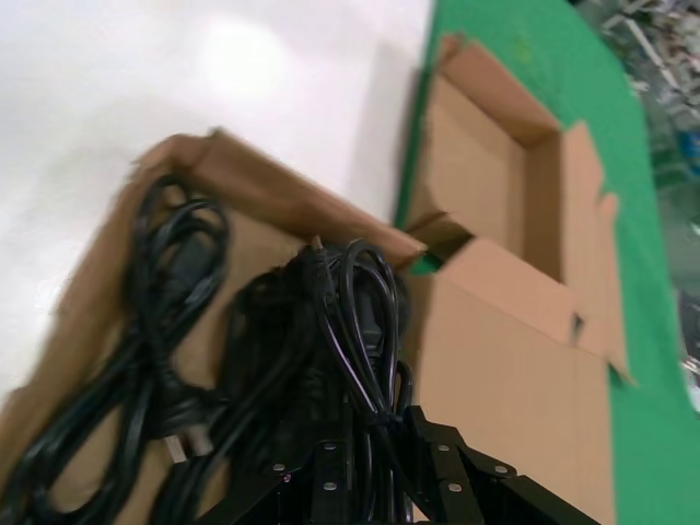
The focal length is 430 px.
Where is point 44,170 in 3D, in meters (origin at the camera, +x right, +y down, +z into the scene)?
(-0.180, -0.056, 0.248)

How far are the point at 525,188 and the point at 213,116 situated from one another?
39.6 cm

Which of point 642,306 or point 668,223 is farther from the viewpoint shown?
point 668,223

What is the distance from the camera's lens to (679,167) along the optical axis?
3.82 metres

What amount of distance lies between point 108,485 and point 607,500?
39.1 centimetres

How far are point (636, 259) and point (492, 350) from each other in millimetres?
491

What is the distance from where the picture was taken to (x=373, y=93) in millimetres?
439

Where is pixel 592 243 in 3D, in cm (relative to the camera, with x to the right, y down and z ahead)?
(32.9, -3.0, 58.5)

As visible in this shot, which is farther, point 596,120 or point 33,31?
point 596,120

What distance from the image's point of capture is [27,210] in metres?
0.24

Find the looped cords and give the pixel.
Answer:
(350, 318)

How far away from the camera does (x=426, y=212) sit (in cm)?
36.5

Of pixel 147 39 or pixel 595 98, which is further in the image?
pixel 595 98

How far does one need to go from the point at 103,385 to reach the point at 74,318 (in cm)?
3.7

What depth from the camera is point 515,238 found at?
505mm

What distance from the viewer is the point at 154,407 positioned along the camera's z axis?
22.0 cm

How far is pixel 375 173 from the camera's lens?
40.7 cm

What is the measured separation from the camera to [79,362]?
8.50 inches
